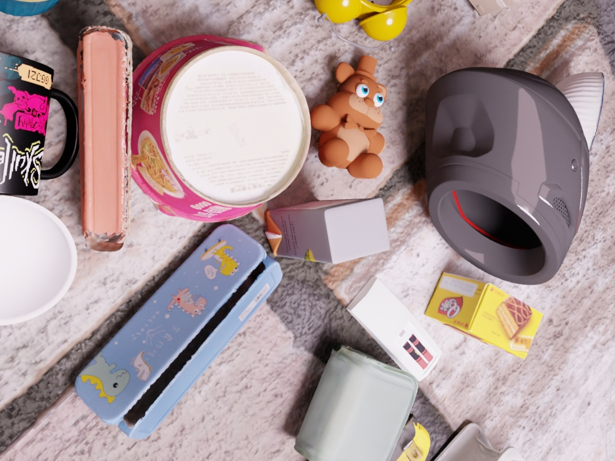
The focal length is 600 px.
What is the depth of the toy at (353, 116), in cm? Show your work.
Edge pixels: (362, 55), (358, 178)
Real size: about 12.8 cm
Size in the image = sqrt((362 - 358)^2 + (178 - 55)^2) = 123 px
Depth = focal length * real size / size in the image = 600 * 12.8 / 123 = 62.4 cm
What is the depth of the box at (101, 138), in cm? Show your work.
Edge pixels: (104, 26), (104, 251)
Real size: about 19.0 cm
Size in the image = 251 - 26 = 225 px
Depth = focal length * real size / size in the image = 600 * 19.0 / 225 = 50.7 cm
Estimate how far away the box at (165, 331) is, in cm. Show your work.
Edge pixels: (257, 242), (102, 420)
Real size: about 22.6 cm
Size in the image = sqrt((257 - 102)^2 + (420 - 242)^2) = 236 px
Depth = focal length * real size / size in the image = 600 * 22.6 / 236 = 57.5 cm
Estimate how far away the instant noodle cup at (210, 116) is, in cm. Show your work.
Edge pixels: (218, 36), (218, 222)
Real size: about 16.9 cm
Size in the image = 222 - 36 = 186 px
Depth = focal length * real size / size in the image = 600 * 16.9 / 186 = 54.5 cm
